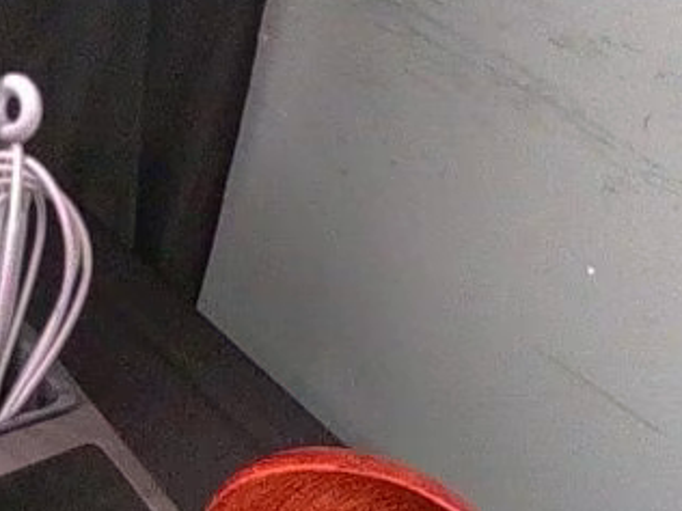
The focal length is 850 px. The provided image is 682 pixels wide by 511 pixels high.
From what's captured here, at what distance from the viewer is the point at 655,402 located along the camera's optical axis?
2.293ft

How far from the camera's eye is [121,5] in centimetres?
82.6

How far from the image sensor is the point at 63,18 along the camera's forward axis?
31.95 inches

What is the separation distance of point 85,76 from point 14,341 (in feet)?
2.21

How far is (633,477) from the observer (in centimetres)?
72.8

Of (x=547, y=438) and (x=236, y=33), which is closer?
(x=547, y=438)

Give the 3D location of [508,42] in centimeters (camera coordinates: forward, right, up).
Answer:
(70.7, 13.7, 17.6)

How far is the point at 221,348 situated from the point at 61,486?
1.081 feet

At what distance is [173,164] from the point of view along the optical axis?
91.5 cm

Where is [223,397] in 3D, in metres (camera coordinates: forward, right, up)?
(0.520, -0.073, -0.087)

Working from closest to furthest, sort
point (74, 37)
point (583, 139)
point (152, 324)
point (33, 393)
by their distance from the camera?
point (33, 393) < point (152, 324) < point (583, 139) < point (74, 37)

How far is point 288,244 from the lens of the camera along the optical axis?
93.1 cm

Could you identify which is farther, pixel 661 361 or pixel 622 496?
pixel 622 496

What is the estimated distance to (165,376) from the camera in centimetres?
52.3

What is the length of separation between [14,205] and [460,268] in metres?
0.62

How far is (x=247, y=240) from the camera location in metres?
0.97

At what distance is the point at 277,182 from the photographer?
0.92m

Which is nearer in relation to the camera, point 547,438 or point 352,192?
point 547,438

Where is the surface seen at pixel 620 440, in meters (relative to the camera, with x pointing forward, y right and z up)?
(0.727, 0.233, -0.155)

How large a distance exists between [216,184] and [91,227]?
318mm

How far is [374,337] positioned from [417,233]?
130 mm

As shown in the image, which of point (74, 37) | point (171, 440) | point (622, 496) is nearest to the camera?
point (171, 440)

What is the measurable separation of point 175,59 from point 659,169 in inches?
18.77
